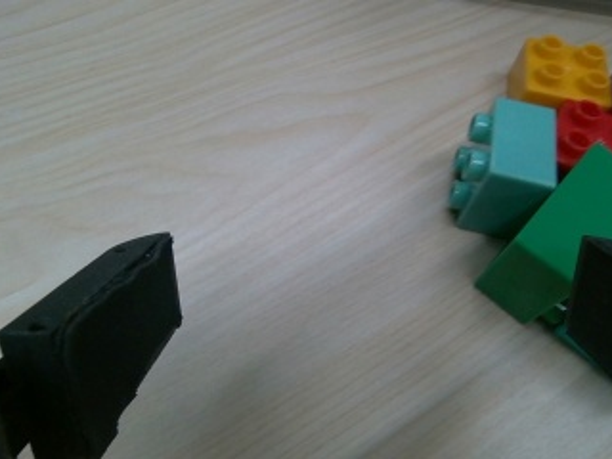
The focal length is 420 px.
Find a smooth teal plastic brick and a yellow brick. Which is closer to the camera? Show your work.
Smooth teal plastic brick: pixel (505, 167), depth ≈ 12.0 cm
Yellow brick: pixel (559, 71), depth ≈ 15.5 cm
Compare the depths: 12.0 < 15.5
Closer: smooth teal plastic brick
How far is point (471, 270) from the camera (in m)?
0.14
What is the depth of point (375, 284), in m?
0.13
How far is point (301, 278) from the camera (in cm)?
13.3
